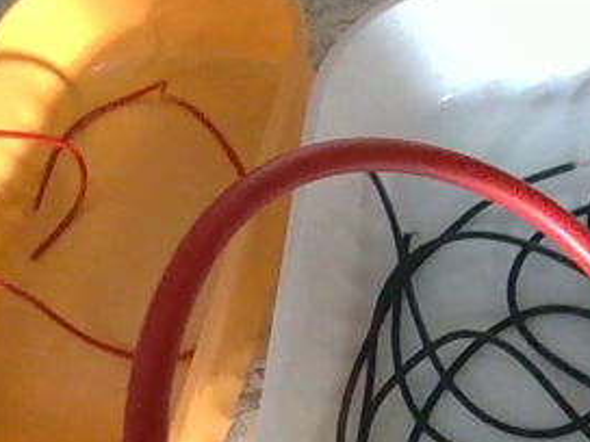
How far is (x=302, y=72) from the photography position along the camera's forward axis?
31.7 cm

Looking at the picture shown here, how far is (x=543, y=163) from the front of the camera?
33.8 cm

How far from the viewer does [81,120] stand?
0.420m

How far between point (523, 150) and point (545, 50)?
38 mm

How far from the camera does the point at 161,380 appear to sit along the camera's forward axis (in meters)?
0.060

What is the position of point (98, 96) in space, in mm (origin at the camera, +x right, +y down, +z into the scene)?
(-101, -64, 425)

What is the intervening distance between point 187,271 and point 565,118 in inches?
11.89

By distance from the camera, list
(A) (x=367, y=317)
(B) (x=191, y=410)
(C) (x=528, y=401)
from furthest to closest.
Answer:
(A) (x=367, y=317), (C) (x=528, y=401), (B) (x=191, y=410)

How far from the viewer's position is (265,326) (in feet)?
1.118

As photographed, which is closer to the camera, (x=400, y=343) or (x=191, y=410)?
(x=191, y=410)

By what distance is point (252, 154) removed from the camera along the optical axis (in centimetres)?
38.0

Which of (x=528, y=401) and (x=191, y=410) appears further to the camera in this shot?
(x=528, y=401)

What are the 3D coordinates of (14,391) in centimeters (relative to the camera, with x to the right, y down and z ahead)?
(-12.9, 7.9, 37.6)

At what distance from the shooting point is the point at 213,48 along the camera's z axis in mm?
400

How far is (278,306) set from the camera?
281mm

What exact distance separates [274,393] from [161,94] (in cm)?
19.3

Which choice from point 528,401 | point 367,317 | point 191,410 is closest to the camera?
point 191,410

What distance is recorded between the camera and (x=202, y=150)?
39.1cm

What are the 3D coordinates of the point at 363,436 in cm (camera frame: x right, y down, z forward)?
(2.4, 7.8, 31.3)

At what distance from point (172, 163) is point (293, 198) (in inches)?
4.55

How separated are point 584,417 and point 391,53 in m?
0.144

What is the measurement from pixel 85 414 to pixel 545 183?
0.210 meters

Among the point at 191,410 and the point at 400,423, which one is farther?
the point at 400,423
